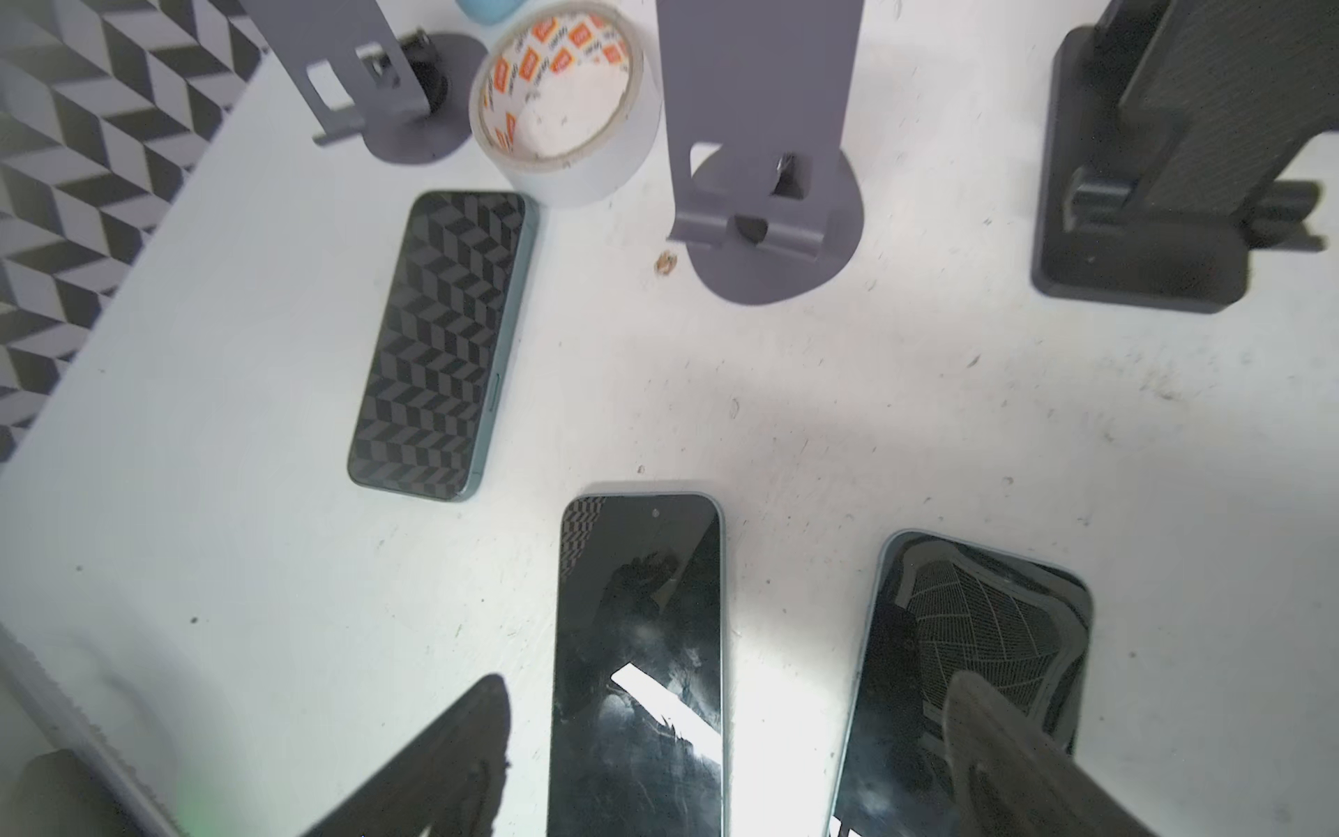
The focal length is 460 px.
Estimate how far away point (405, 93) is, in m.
0.229
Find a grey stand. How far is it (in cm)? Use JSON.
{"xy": [755, 62], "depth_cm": 12.9}
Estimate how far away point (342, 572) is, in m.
0.227
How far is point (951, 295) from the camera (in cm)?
19.5
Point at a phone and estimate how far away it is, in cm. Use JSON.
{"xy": [453, 306], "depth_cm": 23.3}
